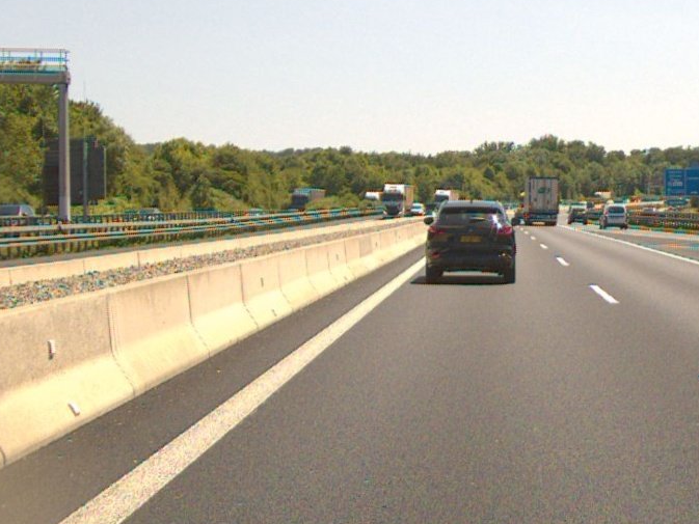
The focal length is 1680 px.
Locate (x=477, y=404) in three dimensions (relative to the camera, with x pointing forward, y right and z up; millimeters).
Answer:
(12960, 985, -1050)

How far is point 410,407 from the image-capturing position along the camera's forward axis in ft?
42.0

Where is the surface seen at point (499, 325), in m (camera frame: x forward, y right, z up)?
(21.31, 1.90, -0.77)

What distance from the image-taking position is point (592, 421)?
11802 millimetres

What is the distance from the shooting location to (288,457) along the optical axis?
33.7ft

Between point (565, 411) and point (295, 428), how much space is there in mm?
2124

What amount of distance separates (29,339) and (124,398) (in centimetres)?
193

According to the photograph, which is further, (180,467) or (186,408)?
(186,408)

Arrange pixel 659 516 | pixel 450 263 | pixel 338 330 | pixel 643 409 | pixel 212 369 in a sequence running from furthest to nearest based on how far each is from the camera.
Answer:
1. pixel 450 263
2. pixel 338 330
3. pixel 212 369
4. pixel 643 409
5. pixel 659 516

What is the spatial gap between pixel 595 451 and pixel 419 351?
735cm

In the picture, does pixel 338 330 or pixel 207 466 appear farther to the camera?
pixel 338 330

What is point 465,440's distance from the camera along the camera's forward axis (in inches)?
428

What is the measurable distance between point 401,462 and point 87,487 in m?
1.97

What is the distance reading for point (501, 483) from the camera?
9.42 meters

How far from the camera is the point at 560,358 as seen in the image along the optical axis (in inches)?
660

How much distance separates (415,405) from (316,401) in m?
0.83

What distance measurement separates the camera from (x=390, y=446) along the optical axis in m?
10.7

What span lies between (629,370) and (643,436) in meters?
4.66

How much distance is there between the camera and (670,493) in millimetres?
8976

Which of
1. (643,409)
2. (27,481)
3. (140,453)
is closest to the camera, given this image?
(27,481)

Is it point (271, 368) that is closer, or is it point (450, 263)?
point (271, 368)

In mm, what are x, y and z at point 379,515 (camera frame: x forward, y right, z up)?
(8308, 150, -1182)

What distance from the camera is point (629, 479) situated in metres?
9.39
